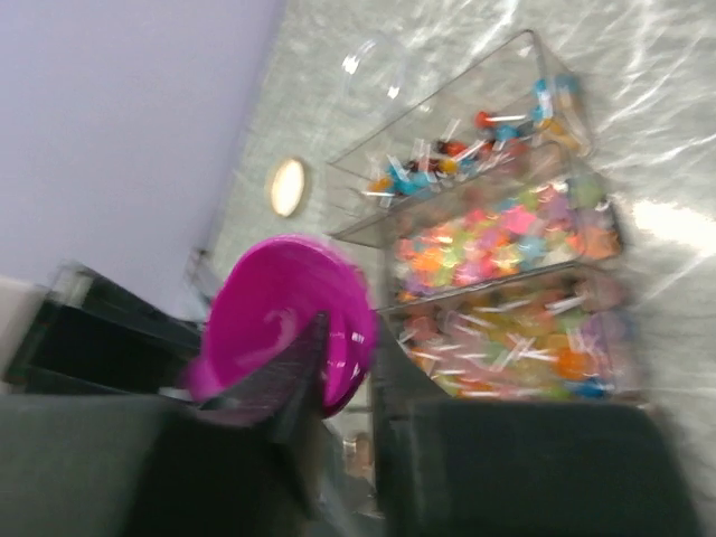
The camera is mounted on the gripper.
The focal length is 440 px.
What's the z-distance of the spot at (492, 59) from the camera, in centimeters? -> Maybe 38.3 centimeters.
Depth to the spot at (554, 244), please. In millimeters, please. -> It's about 312 millimeters away.
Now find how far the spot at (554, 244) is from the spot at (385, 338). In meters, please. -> 0.239 meters or so.
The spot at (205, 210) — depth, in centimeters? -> The depth is 82.5 centimeters.
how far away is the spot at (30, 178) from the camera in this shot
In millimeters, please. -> About 655 millimeters.
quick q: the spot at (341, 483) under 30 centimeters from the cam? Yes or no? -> No.
